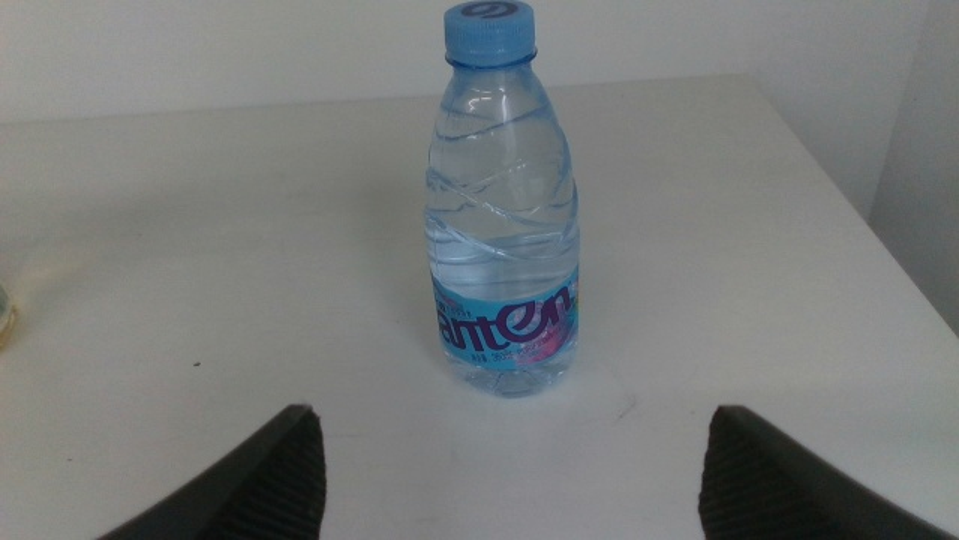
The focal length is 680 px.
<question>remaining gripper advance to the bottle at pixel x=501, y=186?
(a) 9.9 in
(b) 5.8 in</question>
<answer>b</answer>
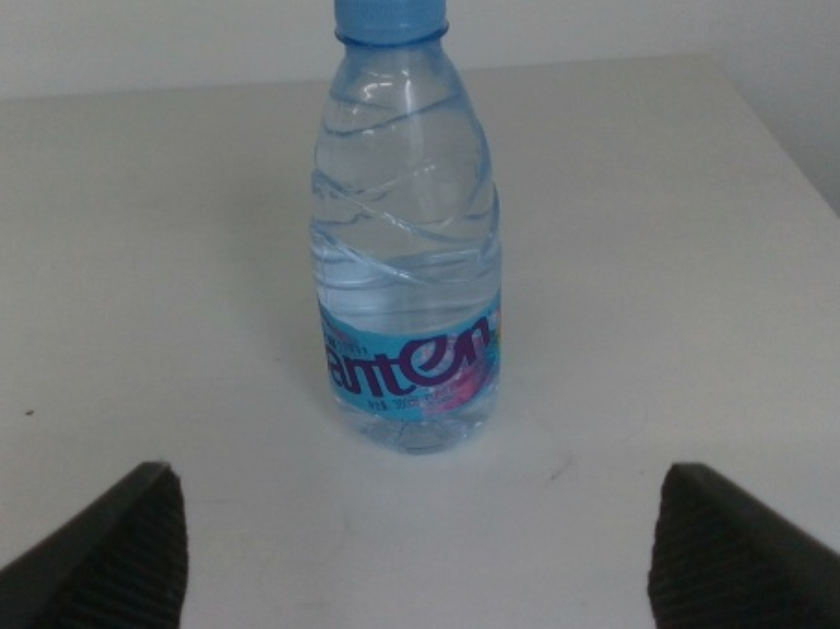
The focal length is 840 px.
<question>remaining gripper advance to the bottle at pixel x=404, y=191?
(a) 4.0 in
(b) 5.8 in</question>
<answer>b</answer>
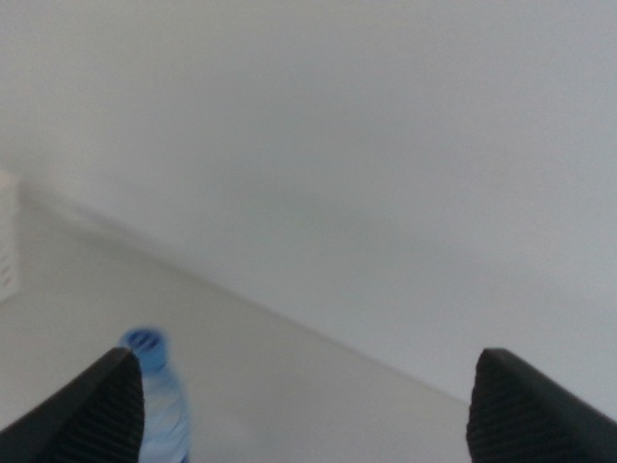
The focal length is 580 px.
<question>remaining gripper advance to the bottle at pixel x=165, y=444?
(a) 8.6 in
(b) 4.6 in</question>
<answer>a</answer>
